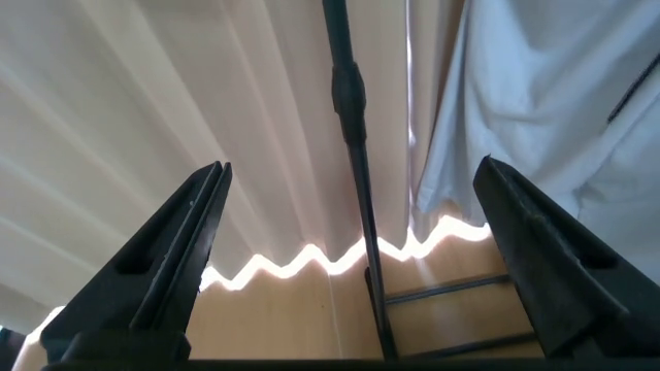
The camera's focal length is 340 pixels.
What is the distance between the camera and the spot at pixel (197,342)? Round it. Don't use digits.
ninety-seven centimetres
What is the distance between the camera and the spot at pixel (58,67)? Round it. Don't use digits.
forty-eight centimetres
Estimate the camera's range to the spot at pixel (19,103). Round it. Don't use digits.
fifty-one centimetres
